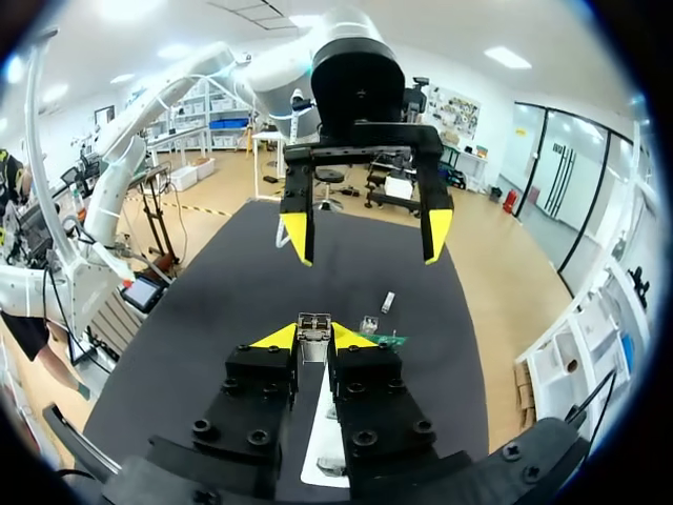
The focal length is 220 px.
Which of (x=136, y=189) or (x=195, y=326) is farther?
(x=136, y=189)

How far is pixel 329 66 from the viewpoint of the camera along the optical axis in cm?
11.0

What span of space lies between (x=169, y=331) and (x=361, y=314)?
1.239 ft

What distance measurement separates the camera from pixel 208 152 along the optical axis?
13.395ft

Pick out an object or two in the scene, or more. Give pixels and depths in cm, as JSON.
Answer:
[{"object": "module", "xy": [387, 302], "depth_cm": 43.6}]

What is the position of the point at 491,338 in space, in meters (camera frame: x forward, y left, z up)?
(1.149, -1.218, -0.669)

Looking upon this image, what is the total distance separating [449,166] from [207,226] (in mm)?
3979

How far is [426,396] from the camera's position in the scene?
279mm

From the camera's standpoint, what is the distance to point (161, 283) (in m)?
0.873

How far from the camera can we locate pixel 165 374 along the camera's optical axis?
0.258m

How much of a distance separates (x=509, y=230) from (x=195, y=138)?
630.4 cm

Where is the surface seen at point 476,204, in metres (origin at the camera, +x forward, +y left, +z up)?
(3.064, -2.619, 0.690)

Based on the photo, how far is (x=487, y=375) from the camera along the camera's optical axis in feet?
3.040

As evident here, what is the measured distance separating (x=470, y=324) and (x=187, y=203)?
279.7cm

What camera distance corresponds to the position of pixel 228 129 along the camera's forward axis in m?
3.808

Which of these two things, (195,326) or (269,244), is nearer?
(195,326)

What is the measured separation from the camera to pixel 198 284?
42.9cm

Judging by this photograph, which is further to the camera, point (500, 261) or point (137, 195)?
point (137, 195)
